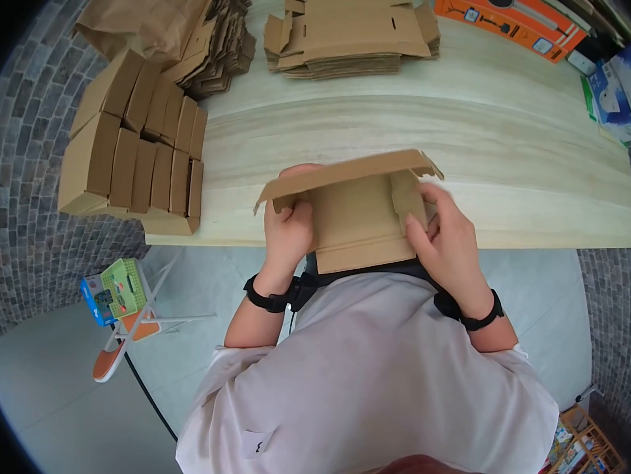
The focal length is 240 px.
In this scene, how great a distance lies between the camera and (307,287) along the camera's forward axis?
36.6 cm

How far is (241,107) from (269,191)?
26.5cm

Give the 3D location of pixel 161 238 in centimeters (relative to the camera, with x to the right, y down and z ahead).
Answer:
(-32.3, 0.1, 43.6)

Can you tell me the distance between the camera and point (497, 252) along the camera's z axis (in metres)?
0.920

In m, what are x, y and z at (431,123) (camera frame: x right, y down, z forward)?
(0.171, -0.172, 0.308)

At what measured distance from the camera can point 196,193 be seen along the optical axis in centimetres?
39.3

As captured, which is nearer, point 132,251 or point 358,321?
point 358,321

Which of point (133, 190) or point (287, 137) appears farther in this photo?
point (287, 137)

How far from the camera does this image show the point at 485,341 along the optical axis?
27.4 cm

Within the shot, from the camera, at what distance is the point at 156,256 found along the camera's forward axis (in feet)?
4.454

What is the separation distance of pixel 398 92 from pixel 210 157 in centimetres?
34.4

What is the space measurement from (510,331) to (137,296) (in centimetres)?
126.1

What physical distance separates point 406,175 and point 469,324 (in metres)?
0.235

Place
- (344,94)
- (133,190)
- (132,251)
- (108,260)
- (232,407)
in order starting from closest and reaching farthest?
(232,407) → (133,190) → (344,94) → (108,260) → (132,251)

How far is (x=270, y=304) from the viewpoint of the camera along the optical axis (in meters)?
0.343

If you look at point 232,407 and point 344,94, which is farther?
point 344,94

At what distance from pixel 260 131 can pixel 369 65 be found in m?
0.208

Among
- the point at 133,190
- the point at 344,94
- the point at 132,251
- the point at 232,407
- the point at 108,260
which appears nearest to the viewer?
the point at 232,407

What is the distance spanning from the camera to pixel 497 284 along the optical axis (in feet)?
3.188

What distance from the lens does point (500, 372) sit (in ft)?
0.608

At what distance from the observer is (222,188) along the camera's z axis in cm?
40.0

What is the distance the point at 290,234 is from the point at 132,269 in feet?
3.305

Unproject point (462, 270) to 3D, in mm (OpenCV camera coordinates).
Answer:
(175, 40, 252)
